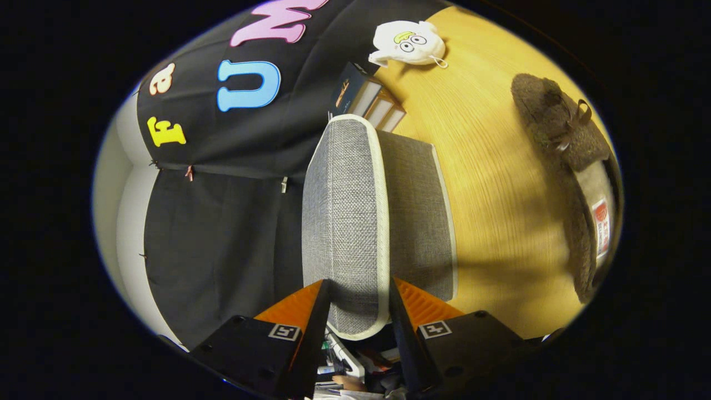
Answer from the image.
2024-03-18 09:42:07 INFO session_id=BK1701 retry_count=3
Estimate the camera's range to the wooden tabletop at (489, 166). Report lengths in m. Answer in a sentence.
It's about 0.190 meters away.
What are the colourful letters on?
The colourful letters are on the black cloth.
What is the range offset of the surface at (498, 156) behind the surface at (380, 194)? Report lengths in m. Tell me briefly.
Estimated 0.035 meters.
Is the wooden table at (500, 194) or is the surface at (376, 163) the farther one from the camera? Answer in a sentence.
The wooden table at (500, 194) is farther.
Work out how far the surface at (375, 126) is from the camera's viewpoint. Report lengths in m. Tell me briefly.
Depth: 0.361 meters.
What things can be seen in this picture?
Grey fabric item, books, colourful letters, black cloth, white pouch with a cartoon face, brown fuzzy item, gripper jaws, wooden table
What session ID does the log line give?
The log line gives the session ID as BK1701.
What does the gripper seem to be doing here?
It seems to be gripping or handling a grey fabric item with cream edging, perhaps to open or close it.
